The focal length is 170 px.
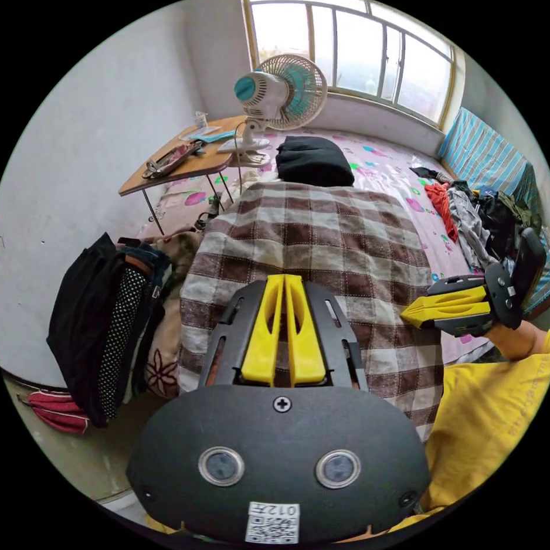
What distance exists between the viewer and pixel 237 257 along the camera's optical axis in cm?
21.2

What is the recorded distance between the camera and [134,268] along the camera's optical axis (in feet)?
0.977

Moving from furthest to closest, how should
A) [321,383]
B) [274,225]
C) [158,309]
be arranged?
[158,309] → [274,225] → [321,383]

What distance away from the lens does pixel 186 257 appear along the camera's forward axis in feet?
1.711

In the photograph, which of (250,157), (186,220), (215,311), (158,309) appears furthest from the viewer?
(186,220)

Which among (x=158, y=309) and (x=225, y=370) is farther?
(x=158, y=309)

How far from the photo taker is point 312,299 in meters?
0.097

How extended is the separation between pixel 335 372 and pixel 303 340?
21mm

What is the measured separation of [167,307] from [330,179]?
1.041m

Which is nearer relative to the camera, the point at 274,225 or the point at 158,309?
the point at 274,225

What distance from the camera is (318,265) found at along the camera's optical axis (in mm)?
213

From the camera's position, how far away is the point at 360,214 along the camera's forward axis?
26.0 centimetres

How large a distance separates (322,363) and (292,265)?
6.40 inches

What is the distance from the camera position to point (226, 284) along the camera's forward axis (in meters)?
0.198

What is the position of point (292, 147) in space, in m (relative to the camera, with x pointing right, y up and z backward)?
(0.128, 0.963, -1.032)

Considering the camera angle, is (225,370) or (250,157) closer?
(225,370)

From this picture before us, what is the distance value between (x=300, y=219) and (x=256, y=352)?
8.57 inches

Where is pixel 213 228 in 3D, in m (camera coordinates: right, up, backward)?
(-0.093, 0.071, -0.235)

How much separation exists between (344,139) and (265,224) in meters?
2.164

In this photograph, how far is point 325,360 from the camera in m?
0.065

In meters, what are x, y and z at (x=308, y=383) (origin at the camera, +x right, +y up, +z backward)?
(0.014, -0.045, -0.060)

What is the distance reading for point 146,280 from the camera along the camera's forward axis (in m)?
0.324

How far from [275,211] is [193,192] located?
1128 mm
